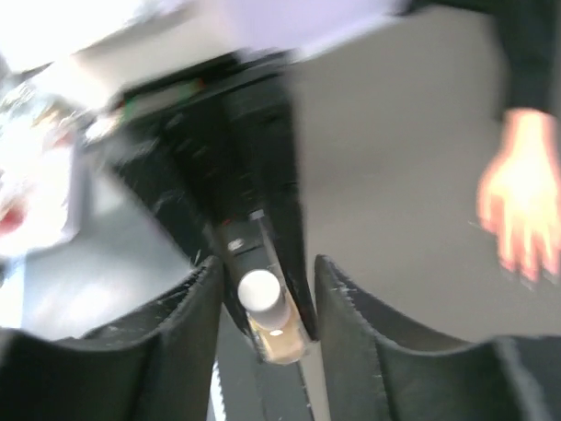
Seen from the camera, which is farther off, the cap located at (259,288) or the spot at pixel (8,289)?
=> The spot at pixel (8,289)
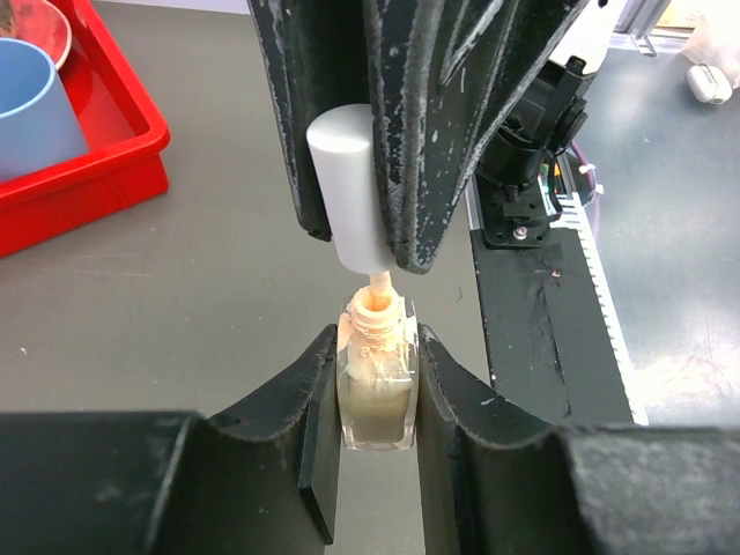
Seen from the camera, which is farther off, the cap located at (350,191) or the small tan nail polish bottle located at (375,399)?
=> The small tan nail polish bottle
